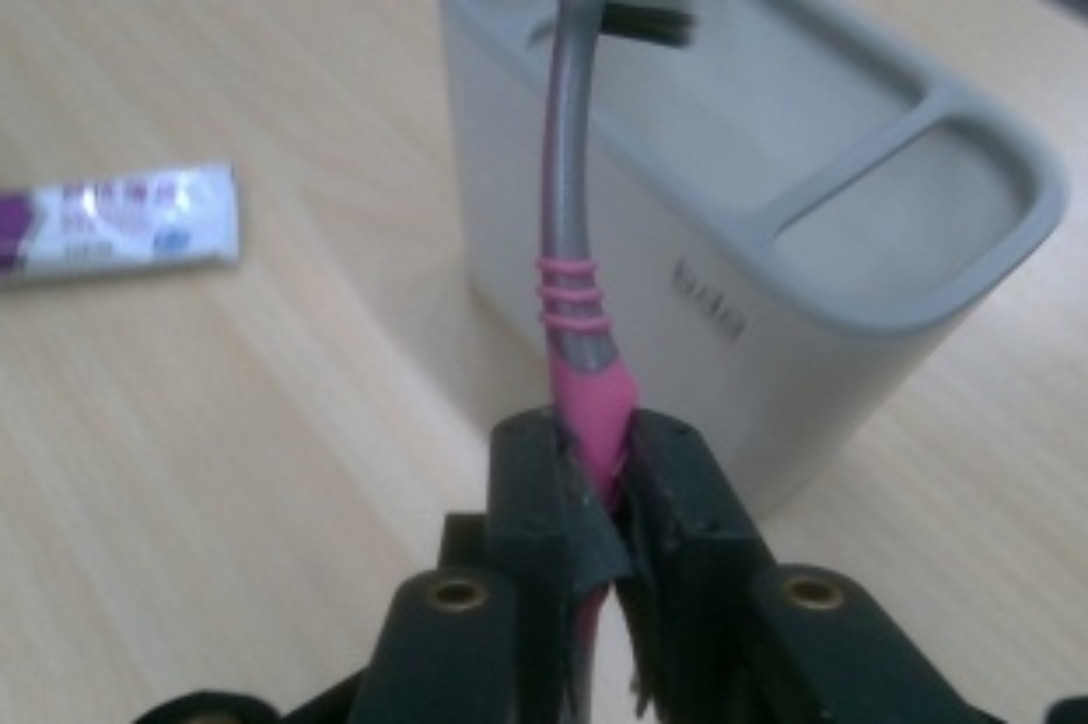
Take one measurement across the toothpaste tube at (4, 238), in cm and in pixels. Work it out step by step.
Real span ≈ 3.0 cm
Edge pixels: (0, 195), (10, 282)
Span in the image = √((10 - 0)² + (282 - 195)²) = 88 px
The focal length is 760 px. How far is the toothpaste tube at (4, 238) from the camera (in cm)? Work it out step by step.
Depth = focal length · real span / span in the image = 760 · 3.0 / 88 = 25.9 cm
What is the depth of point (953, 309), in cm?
14.2
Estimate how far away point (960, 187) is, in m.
0.18
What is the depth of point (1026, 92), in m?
0.34
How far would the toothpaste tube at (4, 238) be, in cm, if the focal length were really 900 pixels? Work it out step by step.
Depth = focal length · real span / span in the image = 900 · 3.0 / 88 = 30.7 cm
